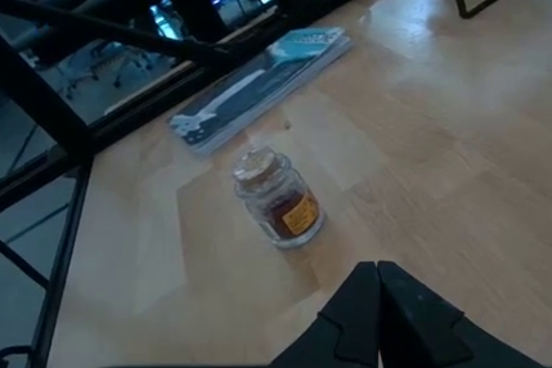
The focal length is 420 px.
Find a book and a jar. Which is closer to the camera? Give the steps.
Book: at (228, 106), depth ≈ 47.4 cm
Jar: at (274, 192), depth ≈ 25.3 cm
Compare the depths: 25.3 < 47.4
Closer: jar
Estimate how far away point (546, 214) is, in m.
0.22
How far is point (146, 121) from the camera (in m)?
0.58
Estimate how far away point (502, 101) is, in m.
0.30
